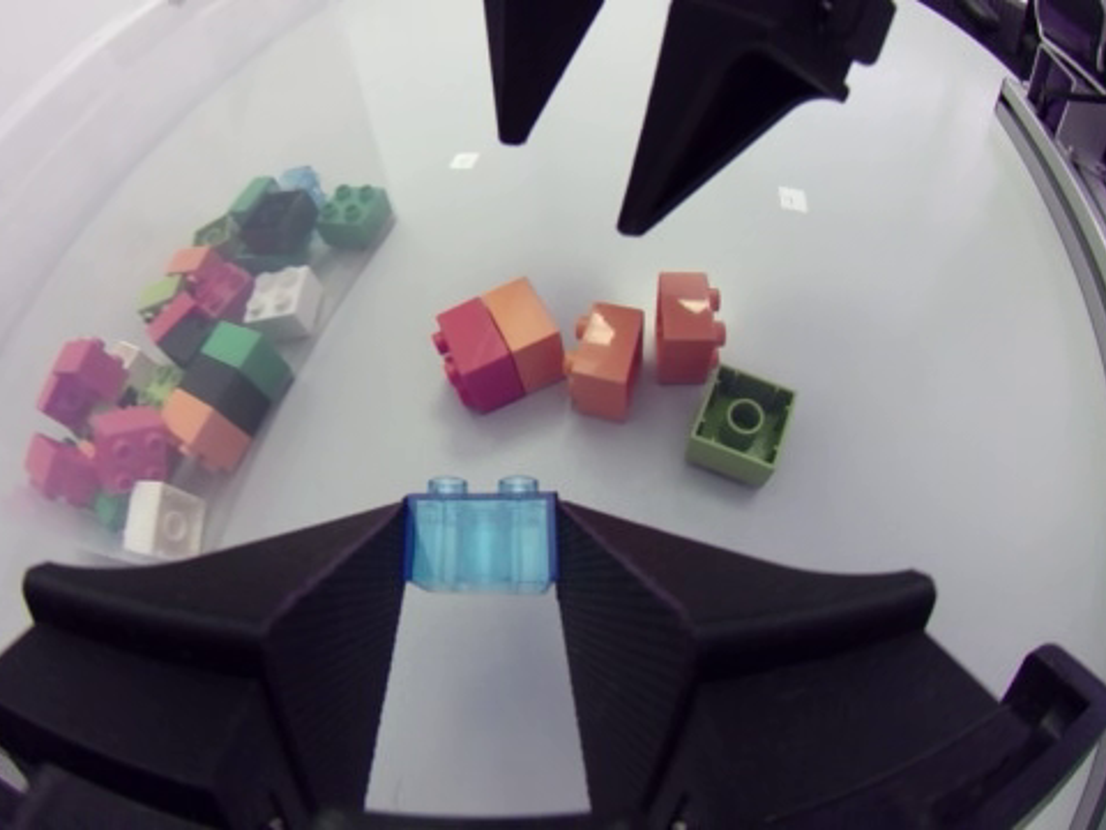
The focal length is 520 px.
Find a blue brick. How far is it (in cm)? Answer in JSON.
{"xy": [485, 526], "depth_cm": 10.0}
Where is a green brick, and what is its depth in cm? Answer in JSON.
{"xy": [743, 425], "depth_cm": 16.8}
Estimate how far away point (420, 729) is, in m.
0.149
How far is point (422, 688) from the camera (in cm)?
15.7
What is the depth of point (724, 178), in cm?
24.8
